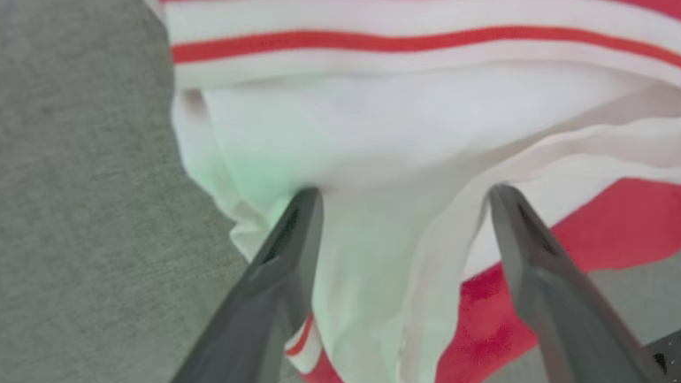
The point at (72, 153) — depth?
about 5.1 inches
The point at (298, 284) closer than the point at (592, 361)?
no
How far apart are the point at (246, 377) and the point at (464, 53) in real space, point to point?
about 3.3 inches
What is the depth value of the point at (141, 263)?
about 5.5 inches
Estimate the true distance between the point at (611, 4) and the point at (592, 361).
about 3.7 inches
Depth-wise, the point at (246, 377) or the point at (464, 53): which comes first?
the point at (246, 377)
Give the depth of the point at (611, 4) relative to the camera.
about 4.1 inches
